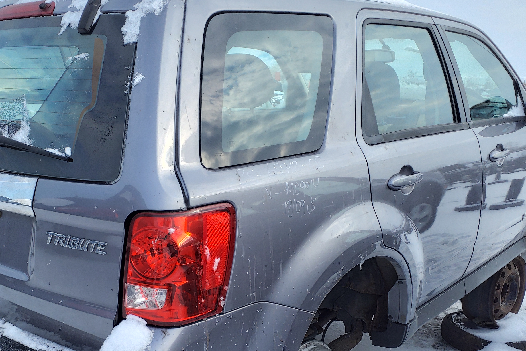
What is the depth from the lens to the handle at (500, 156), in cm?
271.0
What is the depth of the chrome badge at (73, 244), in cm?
141.2
